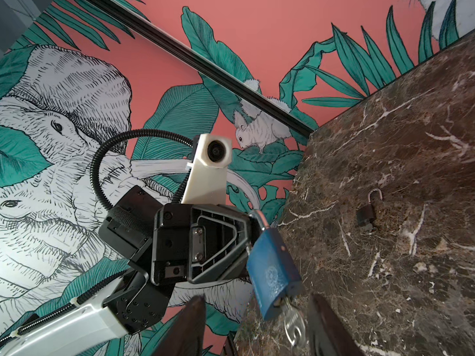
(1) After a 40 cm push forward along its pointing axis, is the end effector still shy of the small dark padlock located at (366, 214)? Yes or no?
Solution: No.
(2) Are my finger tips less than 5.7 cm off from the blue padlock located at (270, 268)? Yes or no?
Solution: Yes.
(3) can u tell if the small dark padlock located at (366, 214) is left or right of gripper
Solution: Right.
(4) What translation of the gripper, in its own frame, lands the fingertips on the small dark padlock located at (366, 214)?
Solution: 20.1 cm to the right, 13.8 cm down and 25.6 cm forward.
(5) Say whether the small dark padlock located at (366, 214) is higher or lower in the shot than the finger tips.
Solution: Higher.
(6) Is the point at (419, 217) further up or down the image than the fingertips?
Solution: Up.
